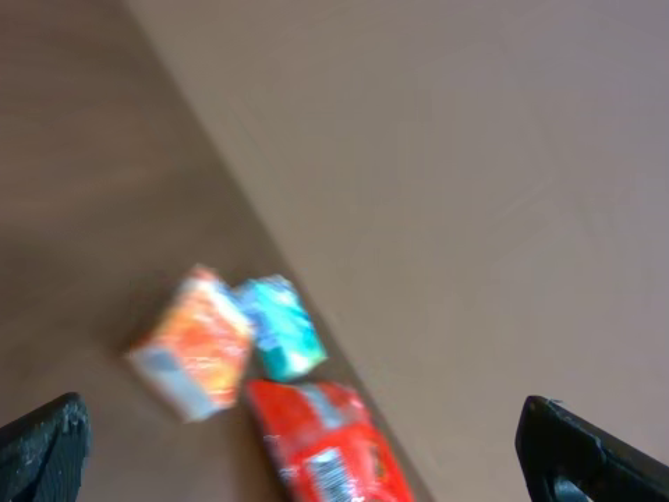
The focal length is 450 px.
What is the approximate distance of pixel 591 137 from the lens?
40.7 centimetres

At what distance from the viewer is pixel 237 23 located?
41.1cm

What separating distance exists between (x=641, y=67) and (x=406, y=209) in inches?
8.72

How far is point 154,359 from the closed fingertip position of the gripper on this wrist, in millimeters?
147

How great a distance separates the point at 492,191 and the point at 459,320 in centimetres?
13.5

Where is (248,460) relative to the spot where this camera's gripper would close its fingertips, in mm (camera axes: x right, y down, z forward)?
(-46, 94, 179)

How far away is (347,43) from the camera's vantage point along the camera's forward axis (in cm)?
40.8

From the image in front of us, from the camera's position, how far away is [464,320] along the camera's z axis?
1.559ft

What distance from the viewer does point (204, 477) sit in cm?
23.4

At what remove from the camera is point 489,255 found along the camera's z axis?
0.451 m

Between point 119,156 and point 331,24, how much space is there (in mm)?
228

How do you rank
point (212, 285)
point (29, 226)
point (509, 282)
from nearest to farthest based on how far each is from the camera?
point (29, 226), point (212, 285), point (509, 282)

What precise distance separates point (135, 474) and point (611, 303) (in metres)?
0.439

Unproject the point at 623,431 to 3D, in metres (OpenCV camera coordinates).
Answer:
(0.301, 0.189, 0.491)

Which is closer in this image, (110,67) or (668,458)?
(110,67)

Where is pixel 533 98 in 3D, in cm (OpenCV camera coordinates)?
(17.1, -13.2, 40.2)

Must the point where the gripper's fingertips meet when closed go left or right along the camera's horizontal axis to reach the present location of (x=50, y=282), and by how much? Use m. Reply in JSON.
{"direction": "left", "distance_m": 0.125}

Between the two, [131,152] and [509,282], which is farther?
[509,282]

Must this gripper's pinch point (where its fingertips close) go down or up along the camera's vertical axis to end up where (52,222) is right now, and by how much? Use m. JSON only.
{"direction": "up", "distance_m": 0.049}

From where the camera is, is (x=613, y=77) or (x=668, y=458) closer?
(x=613, y=77)

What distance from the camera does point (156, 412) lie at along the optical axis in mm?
224

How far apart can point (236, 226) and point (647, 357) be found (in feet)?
1.378

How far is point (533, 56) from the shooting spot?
39.1 centimetres

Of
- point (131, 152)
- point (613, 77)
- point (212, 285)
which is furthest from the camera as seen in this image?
point (613, 77)

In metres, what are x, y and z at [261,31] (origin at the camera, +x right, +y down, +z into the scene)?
(-0.068, -0.203, 0.412)

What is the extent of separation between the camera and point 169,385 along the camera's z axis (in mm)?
224

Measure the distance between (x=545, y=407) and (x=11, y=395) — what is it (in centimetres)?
18.0
